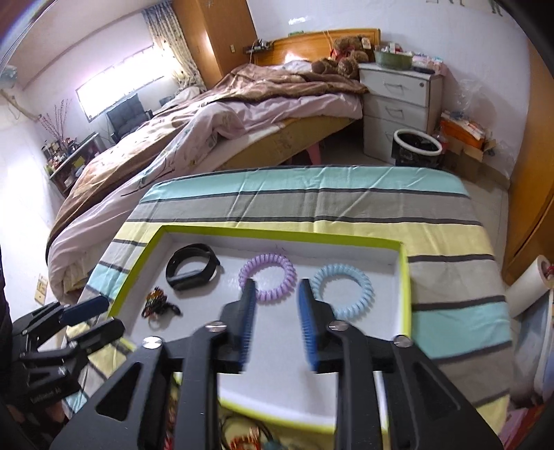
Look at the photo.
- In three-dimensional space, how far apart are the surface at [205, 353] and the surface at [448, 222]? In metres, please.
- 0.265 m
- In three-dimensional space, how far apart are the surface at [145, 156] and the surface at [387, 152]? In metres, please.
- 1.231 m
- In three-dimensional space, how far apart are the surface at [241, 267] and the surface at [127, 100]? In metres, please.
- 2.732 m
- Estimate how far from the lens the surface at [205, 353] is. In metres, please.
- 0.061 m
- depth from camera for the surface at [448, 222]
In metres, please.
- 0.189 m
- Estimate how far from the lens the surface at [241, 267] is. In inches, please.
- 8.5 in
